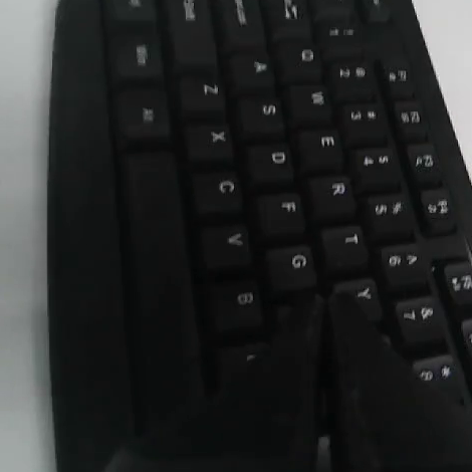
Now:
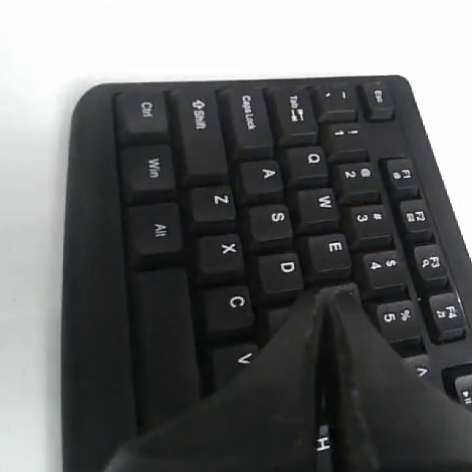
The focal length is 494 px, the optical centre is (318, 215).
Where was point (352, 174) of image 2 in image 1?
[347, 71]
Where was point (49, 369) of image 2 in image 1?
[36, 250]
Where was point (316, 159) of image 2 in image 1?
[310, 56]
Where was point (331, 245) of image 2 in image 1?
[324, 140]
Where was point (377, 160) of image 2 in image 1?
[372, 61]
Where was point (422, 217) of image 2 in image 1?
[417, 118]
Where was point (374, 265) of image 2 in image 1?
[366, 162]
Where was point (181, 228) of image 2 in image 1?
[169, 115]
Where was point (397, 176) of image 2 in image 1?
[393, 77]
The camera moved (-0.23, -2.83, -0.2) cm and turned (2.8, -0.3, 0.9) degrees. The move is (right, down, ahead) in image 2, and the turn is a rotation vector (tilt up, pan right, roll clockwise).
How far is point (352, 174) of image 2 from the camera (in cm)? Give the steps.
Same point in image 1: (347, 71)
Lens distortion: small
With the camera's turn undone = (347, 71) rotated by (-2.8, 0.3, -0.9) degrees = (347, 96)
Shift in y = 96 - 174 = -78 px
Pixels from centre = 96 - 215 = -119 px
Depth = (focal length * move down - pixels from centre * move ahead) / shift = (494 * (-2.83) - (-119) * (-0.2)) / (-78) = (-1398.02 - 23.8) / (-78) = -1421.82 / (-78) = 18.2 cm
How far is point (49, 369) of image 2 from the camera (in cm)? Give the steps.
Same point in image 1: (36, 250)
Lens distortion: small
With the camera's turn undone = (36, 250) rotated by (-2.8, 0.3, -0.9) degrees = (39, 279)
Shift in y = 279 - 369 = -90 px
Pixels from centre = 279 - 215 = 64 px
Depth = (focal length * move down - pixels from centre * move ahead) / shift = (494 * (-2.83) - 64 * (-0.2)) / (-90) = (-1398.02 - (-12.8)) / (-90) = -1385.22 / (-90) = 15.4 cm
